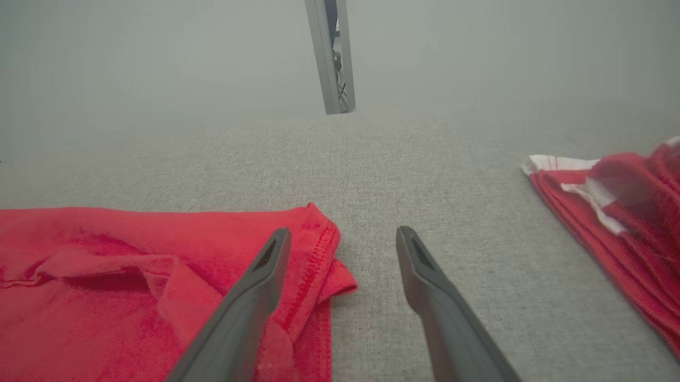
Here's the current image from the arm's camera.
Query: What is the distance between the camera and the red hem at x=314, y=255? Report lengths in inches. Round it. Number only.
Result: 5
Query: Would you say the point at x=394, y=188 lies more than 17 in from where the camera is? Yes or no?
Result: No
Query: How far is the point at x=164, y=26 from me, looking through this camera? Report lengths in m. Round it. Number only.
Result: 0.51
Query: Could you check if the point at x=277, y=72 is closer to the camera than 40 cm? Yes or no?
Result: No
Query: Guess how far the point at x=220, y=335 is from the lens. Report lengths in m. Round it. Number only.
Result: 0.06
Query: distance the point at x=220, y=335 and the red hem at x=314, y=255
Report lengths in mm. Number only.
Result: 71
